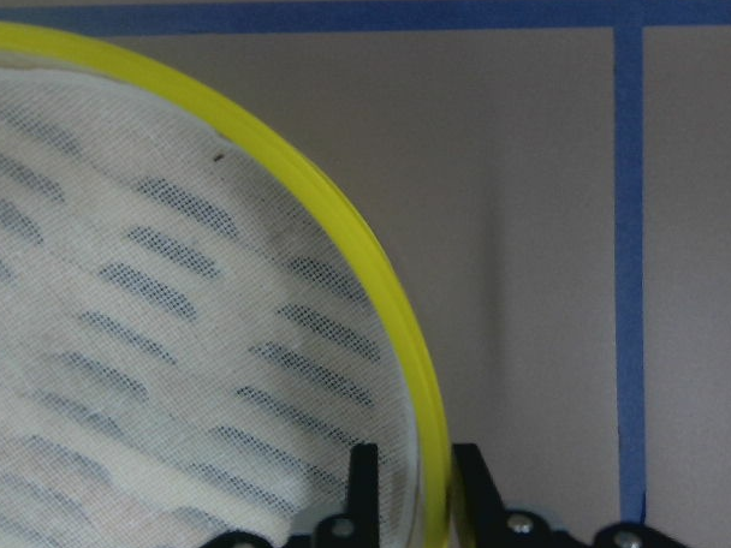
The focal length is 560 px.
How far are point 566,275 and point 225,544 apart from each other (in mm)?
137

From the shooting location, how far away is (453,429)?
19.4 cm

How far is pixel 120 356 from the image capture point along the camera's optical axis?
0.179 m

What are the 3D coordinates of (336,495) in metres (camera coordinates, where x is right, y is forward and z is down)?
(-0.009, 0.179, 0.071)

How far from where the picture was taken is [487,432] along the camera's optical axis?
19.4 cm

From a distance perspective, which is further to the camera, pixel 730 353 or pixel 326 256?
pixel 730 353

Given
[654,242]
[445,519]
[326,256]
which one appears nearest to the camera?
[445,519]

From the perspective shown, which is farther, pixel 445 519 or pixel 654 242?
pixel 654 242

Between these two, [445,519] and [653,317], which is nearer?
[445,519]

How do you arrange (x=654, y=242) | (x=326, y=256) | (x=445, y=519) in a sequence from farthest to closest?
(x=654, y=242) > (x=326, y=256) > (x=445, y=519)

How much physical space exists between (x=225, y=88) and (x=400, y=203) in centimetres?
6.8

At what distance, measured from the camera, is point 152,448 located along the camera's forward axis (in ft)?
0.595

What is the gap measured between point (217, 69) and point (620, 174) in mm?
139

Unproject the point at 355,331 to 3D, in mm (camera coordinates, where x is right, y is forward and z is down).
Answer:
(-3, 172, 18)

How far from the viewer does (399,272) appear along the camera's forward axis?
188 millimetres

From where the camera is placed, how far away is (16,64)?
0.514 ft

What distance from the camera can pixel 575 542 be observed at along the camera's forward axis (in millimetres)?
112

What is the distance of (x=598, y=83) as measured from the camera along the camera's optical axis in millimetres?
184

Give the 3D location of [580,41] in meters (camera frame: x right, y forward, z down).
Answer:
(0.071, 0.182, -0.077)

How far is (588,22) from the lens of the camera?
0.596ft

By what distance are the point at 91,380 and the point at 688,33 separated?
22.7 cm

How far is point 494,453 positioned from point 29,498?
15.5 centimetres

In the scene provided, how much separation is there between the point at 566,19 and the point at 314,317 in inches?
5.06
